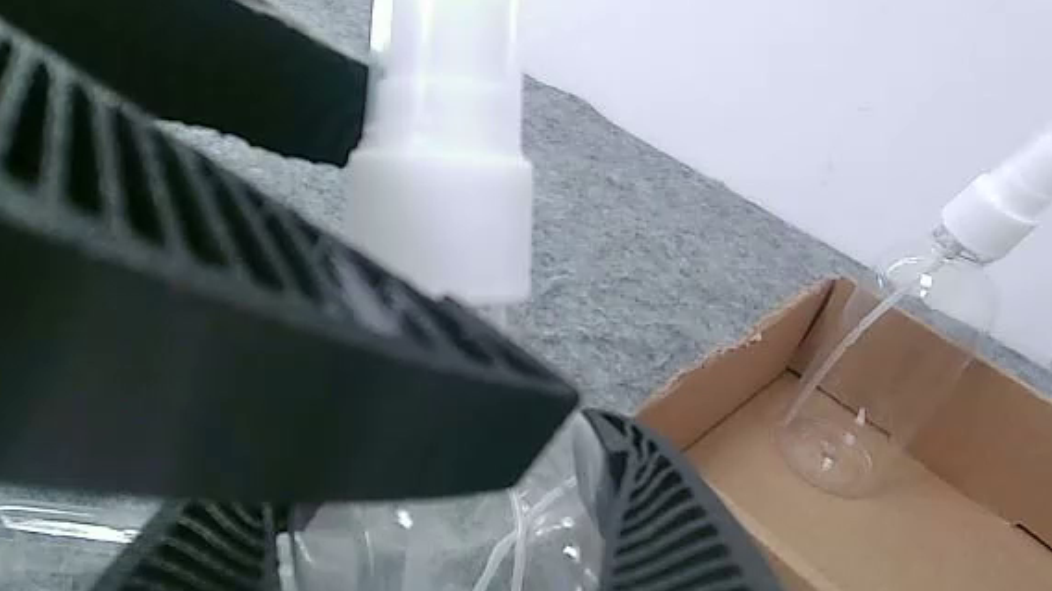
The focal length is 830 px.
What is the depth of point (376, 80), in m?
0.109
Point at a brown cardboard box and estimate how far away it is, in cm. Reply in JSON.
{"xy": [926, 584], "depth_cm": 29.6}
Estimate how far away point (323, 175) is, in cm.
41.9
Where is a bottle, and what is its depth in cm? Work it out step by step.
Location: (849, 421)
Edges: (814, 485), (1024, 146)
Apparent size = sqrt((1024 - 814)^2 + (485 - 146)^2) = 399 px
True size: about 14.3 cm
Distance from the camera = focal length * true size / apparent size = 830 * 14.3 / 399 = 29.7 cm
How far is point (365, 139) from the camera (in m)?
0.110
